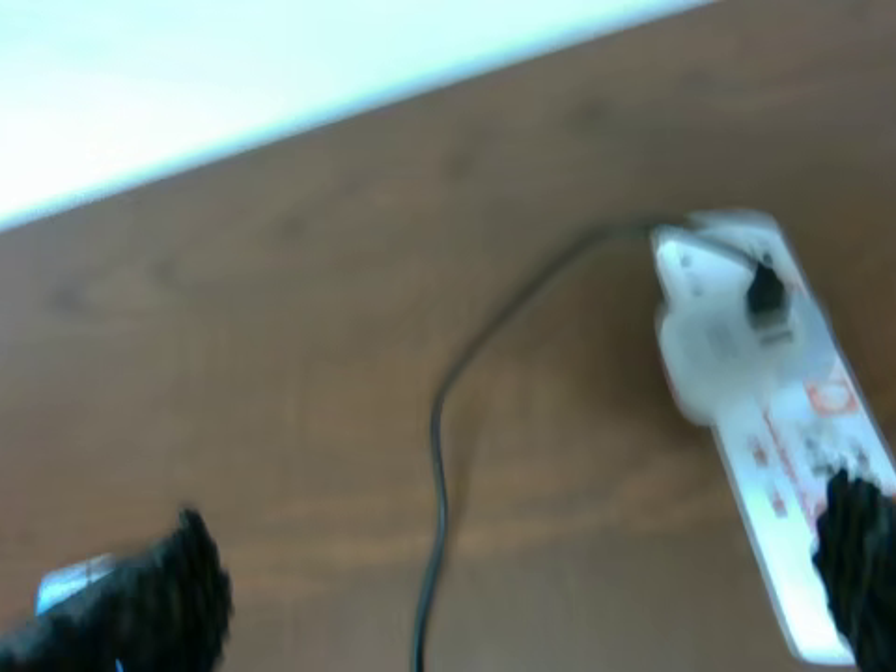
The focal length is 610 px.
(1) Would a 300 millimetres advance of the TCP along its approach vector fall short of the point at column 784, row 465? True or false?
Solution: False.
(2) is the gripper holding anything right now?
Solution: nothing that i can see
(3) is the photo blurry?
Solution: yes, quite blurry
(4) Looking down the gripper's axis, how far ahead of the tips is the narrow white power strip at column 766, row 430 in mm? Tell me briefly.
Solution: 156 millimetres in the pointing direction.
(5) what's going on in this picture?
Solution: a blurry view of a brown wood-look surface with a dark cable running to a long white device that looks like a power strip, with dark gripper fingers at the bottom corners.
